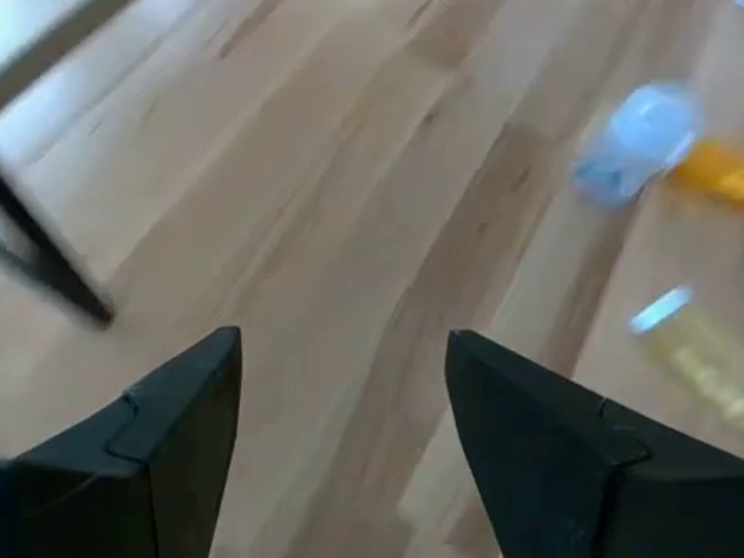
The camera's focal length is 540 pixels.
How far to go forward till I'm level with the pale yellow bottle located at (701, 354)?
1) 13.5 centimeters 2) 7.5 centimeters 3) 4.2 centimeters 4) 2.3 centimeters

1

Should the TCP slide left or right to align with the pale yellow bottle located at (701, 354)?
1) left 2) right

2

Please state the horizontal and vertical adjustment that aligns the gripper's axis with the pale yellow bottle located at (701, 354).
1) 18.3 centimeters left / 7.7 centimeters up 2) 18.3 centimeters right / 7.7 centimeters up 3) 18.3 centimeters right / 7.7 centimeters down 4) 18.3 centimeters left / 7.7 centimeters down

3

